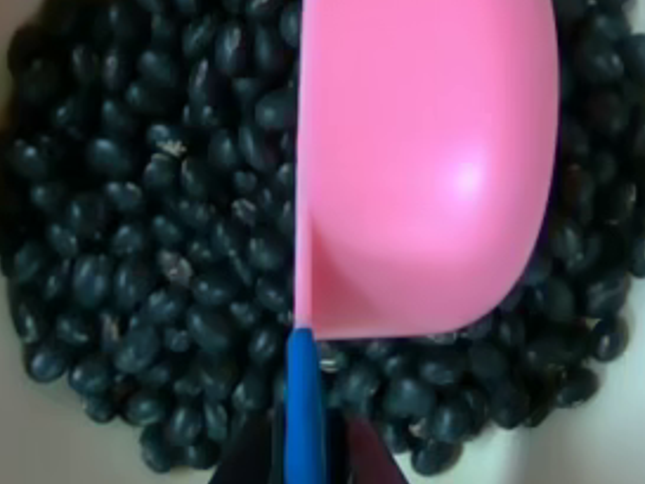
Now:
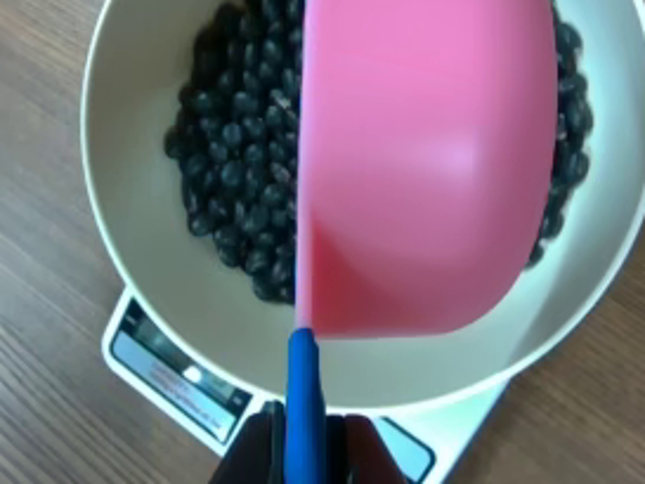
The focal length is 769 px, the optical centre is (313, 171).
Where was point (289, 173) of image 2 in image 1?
[190, 267]
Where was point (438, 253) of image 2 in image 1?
moved
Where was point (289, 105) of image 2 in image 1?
[184, 151]
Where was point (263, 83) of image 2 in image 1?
[137, 119]
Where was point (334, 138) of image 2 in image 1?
moved
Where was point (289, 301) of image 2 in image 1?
[201, 463]
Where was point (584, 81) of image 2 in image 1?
out of view
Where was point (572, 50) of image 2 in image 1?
out of view
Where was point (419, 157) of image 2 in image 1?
moved
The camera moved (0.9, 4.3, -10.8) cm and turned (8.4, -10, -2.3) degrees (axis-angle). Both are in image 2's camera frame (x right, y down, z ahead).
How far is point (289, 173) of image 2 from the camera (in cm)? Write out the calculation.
Match in image 1: (190, 267)
Lens distortion: small
Corrected for the turn = (190, 267) rotated by (-8.4, 10, 2.3) degrees = (318, 380)
Parallax in y = 380 - 173 = 207 px
Pixels from centre = 380 - 171 = 209 px
Depth = (focal length * move down - pixels from centre * move ahead) / parallax = (769 * 4.3 - 209 * (-10.8)) / 207 = (3306.7 - (-2257.2)) / 207 = 5563.9 / 207 = 26.9 cm
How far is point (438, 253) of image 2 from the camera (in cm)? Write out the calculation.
Match in image 1: it moved, so can't triangulate
Depth by eye: about 10.8 cm
